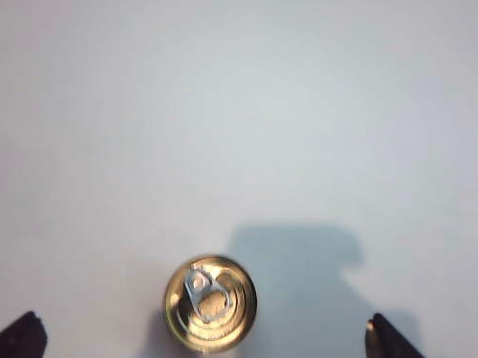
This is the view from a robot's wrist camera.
Question: Is the can at column 209, row 297's width under 100 millimeters?
a) Yes
b) No
Answer: a)

Question: Need depth of the can at column 209, row 297 from the camera.
a) 947 millimeters
b) 489 millimeters
c) 252 millimeters
Answer: c)

